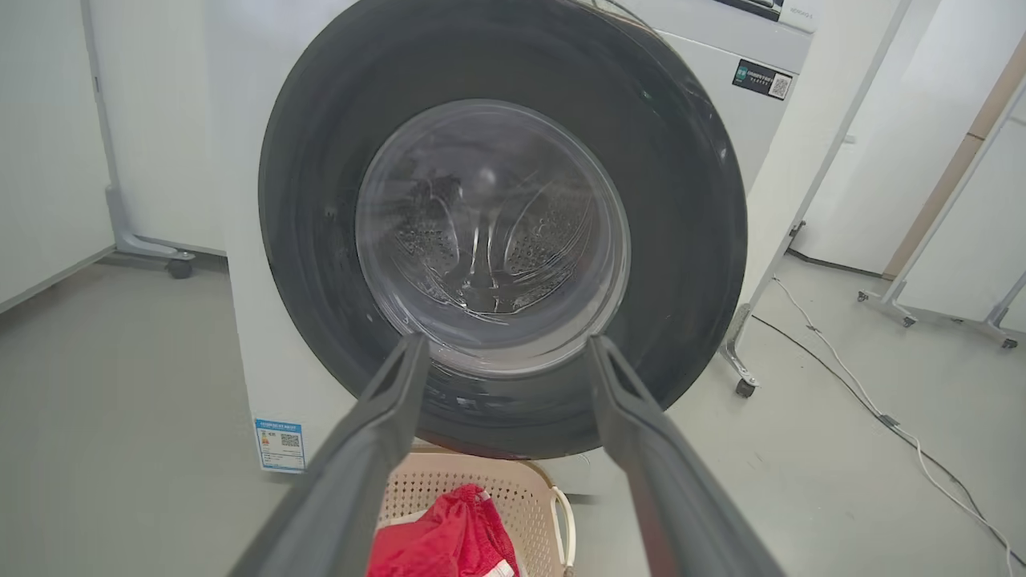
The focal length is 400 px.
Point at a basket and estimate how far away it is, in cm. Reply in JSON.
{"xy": [433, 471], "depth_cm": 56.5}
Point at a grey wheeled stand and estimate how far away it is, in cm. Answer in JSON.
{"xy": [749, 385], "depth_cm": 110.6}
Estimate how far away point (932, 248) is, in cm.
202.6
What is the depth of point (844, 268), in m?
3.075
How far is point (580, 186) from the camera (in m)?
0.430
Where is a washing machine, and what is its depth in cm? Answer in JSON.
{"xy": [490, 155], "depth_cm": 41.9}
